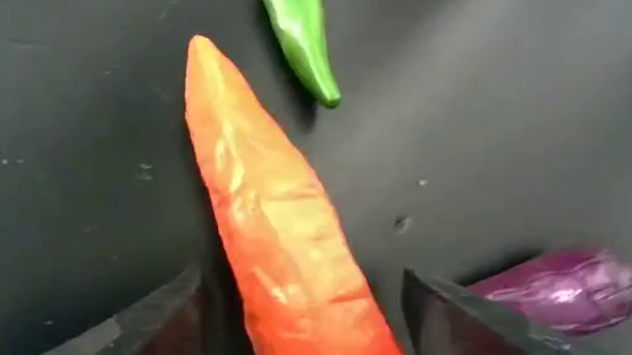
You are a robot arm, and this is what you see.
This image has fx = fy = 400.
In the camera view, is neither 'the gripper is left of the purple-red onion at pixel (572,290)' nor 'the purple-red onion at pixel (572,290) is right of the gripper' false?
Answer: yes
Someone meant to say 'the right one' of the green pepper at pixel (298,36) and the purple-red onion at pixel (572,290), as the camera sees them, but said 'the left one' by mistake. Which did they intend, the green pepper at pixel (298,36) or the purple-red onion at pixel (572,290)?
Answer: the purple-red onion
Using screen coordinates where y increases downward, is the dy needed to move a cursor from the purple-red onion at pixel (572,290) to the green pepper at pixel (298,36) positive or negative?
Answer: negative
